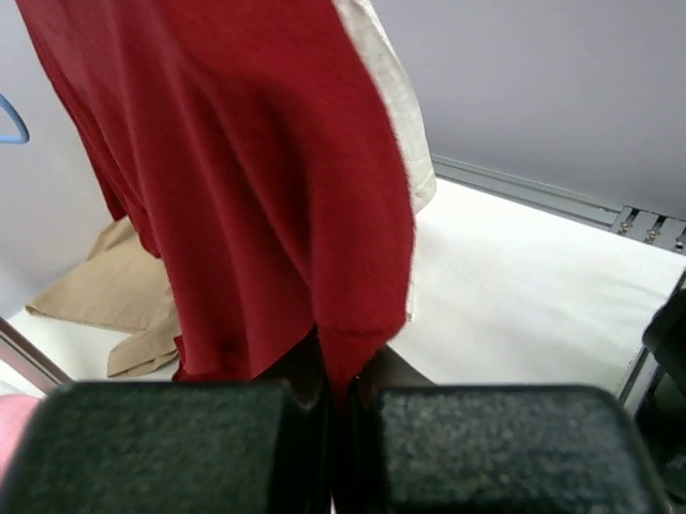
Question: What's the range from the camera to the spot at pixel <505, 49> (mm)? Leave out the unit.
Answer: 553

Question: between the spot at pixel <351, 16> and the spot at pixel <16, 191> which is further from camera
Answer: spot at pixel <16, 191>

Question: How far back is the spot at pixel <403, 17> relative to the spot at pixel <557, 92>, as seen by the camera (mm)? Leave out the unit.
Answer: 95

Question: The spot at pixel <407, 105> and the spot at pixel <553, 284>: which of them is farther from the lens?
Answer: spot at pixel <553, 284>

